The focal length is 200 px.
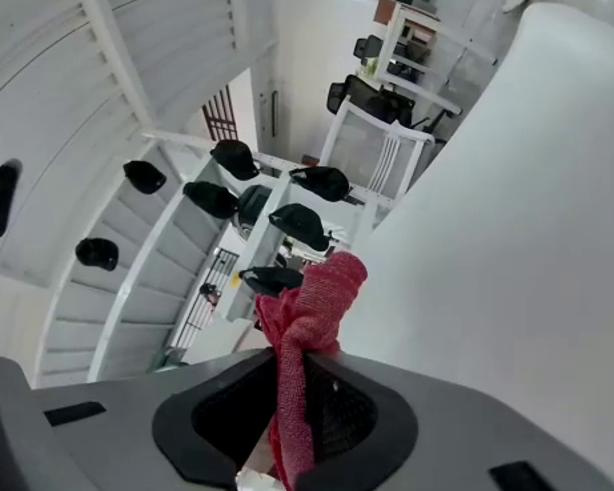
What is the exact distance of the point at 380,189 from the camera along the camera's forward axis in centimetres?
100.7

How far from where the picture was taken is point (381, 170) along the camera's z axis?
3.248ft

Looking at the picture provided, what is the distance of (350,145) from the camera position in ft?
3.080

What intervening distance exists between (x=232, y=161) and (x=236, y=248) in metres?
5.505

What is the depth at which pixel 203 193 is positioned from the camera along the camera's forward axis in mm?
730

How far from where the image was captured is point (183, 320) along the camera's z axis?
1.124m

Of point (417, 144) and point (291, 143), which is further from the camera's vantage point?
point (291, 143)

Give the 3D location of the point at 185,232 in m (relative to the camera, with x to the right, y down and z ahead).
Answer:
(-0.640, -0.075, 0.956)

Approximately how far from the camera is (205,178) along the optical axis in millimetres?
934

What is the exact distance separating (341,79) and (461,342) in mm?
4330

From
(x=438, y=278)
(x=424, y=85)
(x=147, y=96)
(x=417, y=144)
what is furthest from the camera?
(x=424, y=85)

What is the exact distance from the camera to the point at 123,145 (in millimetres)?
1413

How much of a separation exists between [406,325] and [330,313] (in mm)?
172

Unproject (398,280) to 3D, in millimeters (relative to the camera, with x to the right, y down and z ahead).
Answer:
(143, 53, 298)

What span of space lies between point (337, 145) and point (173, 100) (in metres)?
2.215

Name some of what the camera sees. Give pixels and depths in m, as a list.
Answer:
- cloth (307,320): 0.103 m

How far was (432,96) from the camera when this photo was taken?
1.218 metres

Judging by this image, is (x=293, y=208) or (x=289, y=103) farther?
(x=289, y=103)
